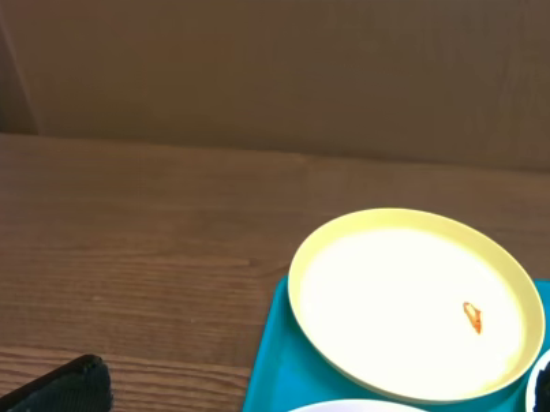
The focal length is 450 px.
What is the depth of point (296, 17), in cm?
51.7
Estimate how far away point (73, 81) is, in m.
0.583
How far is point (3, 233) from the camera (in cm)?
40.8
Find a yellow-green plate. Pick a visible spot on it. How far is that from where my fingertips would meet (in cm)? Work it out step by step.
Where the fingertips would meet: at (320, 379), depth ≈ 9.5 cm
Yellow-green plate: at (415, 303), depth ≈ 34.6 cm
Ahead = object depth - fingertip depth = 34.6 - 9.5 = 25.1 cm
Right of the fingertips ≈ 7.2 cm
Down from the fingertips ≈ 3.0 cm
Total distance = √(ahead² + right² + down²) = √(25.1² + 7.2² + 3.0²) = 26.3 cm
